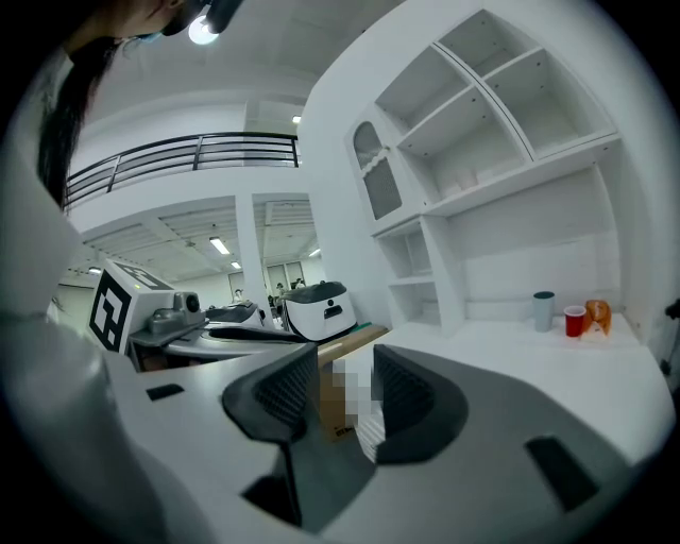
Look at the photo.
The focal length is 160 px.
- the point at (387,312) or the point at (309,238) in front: point at (387,312)
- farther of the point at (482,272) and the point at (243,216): point at (243,216)
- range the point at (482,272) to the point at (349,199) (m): 1.14
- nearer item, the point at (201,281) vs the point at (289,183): point at (289,183)
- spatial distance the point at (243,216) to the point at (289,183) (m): 0.81
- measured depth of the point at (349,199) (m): 1.34
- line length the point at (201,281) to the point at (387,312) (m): 4.93
